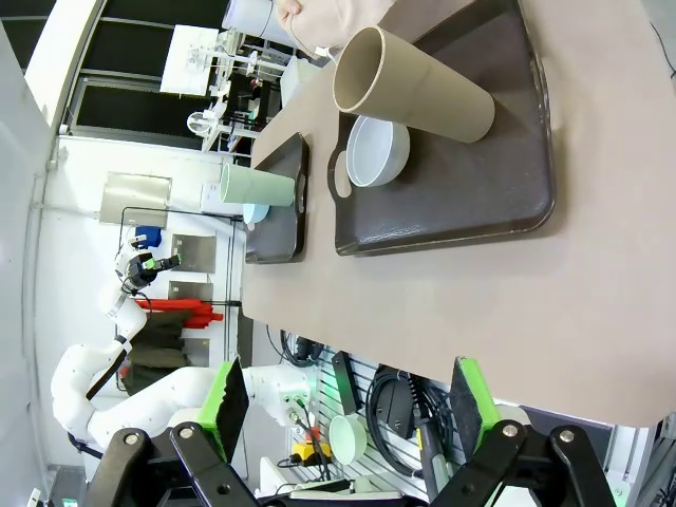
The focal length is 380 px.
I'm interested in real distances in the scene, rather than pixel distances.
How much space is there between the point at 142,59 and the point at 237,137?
180.6cm

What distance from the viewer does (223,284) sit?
4.14 metres

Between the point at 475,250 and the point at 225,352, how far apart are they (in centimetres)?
414.2

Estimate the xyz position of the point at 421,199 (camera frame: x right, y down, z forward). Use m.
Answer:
(0.100, -0.080, 0.473)

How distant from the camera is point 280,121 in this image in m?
0.99

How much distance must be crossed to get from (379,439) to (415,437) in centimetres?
11.3

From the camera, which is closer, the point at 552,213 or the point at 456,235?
the point at 552,213

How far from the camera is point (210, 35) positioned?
2738 millimetres

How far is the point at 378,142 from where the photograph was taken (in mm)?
529

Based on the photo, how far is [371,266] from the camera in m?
0.57

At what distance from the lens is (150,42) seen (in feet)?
11.54

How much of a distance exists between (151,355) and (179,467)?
4136 mm

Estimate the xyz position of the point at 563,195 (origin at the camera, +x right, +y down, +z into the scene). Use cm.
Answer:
(20.1, -6.1, 30.7)

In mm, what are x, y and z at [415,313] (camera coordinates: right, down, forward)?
(92, 65, 480)

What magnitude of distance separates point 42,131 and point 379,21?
3886mm

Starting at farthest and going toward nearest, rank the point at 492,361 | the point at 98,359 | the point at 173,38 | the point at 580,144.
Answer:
the point at 173,38
the point at 98,359
the point at 492,361
the point at 580,144

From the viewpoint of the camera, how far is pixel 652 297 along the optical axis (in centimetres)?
22.9

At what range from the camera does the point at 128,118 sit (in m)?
3.56

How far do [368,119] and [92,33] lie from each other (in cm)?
461.3

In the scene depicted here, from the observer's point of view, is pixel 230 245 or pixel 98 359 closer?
pixel 98 359

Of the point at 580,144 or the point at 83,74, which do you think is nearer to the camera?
the point at 580,144

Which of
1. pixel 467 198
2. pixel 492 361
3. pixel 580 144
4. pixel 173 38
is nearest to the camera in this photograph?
pixel 580 144

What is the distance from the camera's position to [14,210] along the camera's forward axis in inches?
98.94
